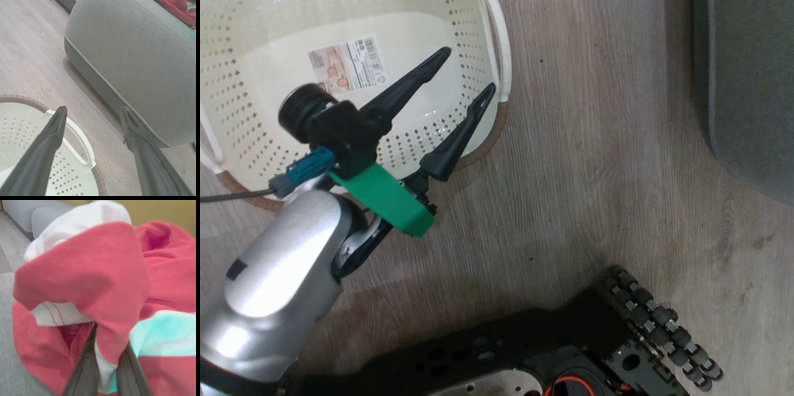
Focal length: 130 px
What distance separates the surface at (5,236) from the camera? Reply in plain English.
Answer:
From the lens, the surface at (5,236) is about 1.481m away.
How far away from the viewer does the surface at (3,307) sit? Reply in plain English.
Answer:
Relative to the camera, the surface at (3,307) sits at a depth of 0.211m.
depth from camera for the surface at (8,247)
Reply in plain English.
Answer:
Along the camera's viewing axis, the surface at (8,247) is 1.281m out.
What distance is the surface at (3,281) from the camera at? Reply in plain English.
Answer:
In this image, the depth of the surface at (3,281) is roughly 0.865m.
